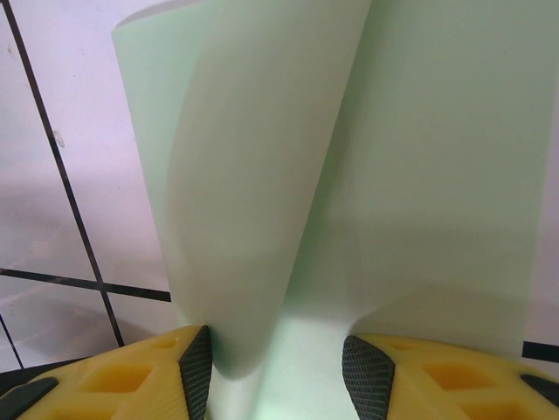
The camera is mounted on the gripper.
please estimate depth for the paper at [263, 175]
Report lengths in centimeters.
I'd say 7.4 centimeters.
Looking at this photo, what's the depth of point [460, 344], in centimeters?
Estimated at 6.9 centimeters.
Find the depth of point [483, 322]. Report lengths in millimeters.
65 millimeters or so.
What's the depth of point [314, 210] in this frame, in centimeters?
Depth: 7.2 centimeters.
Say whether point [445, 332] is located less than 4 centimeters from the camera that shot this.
No
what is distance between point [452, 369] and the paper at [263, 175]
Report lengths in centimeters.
Around 5.6 centimeters, point to point.
